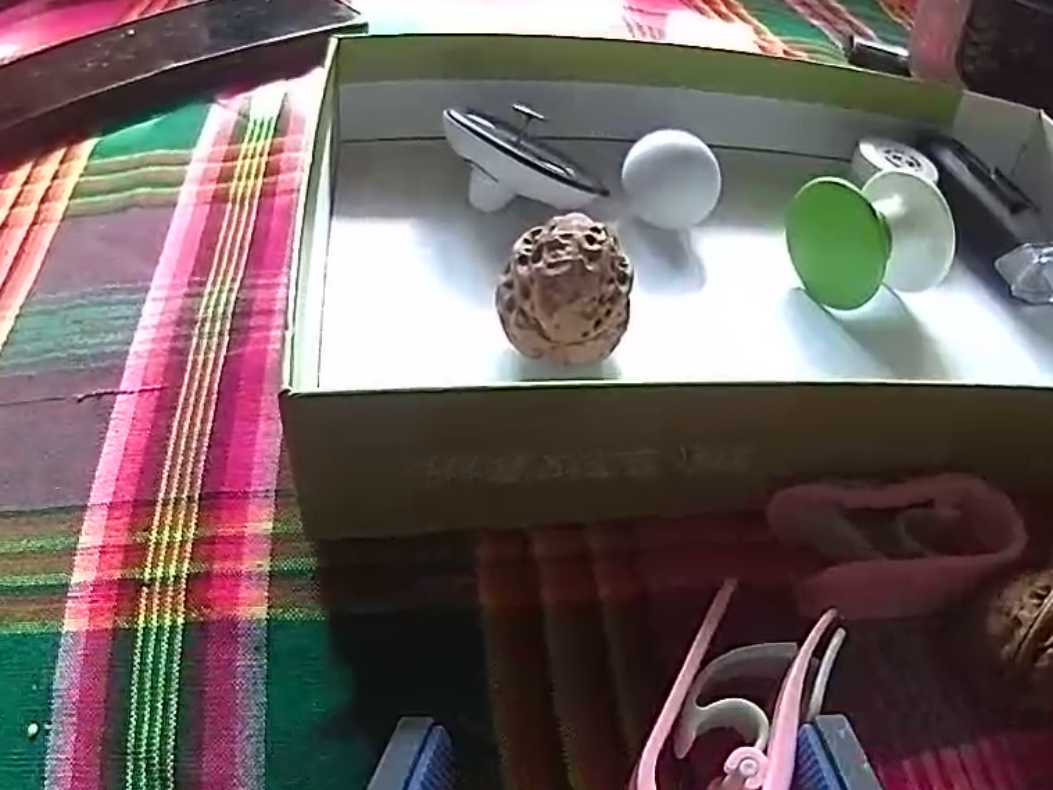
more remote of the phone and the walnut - The phone
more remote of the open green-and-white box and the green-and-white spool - The green-and-white spool
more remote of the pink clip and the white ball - The white ball
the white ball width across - 26 millimeters
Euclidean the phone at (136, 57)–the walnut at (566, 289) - 210 millimeters
